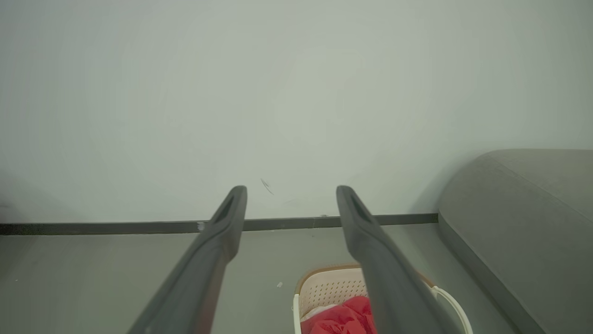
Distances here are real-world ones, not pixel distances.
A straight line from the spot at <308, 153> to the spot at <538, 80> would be 623 millimeters long.
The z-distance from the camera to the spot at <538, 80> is 550 millimeters.
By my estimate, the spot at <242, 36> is 442 millimeters from the camera.
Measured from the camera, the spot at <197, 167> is 588 millimeters away.
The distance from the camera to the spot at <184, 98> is 493 millimeters.
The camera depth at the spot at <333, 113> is 548 millimeters.
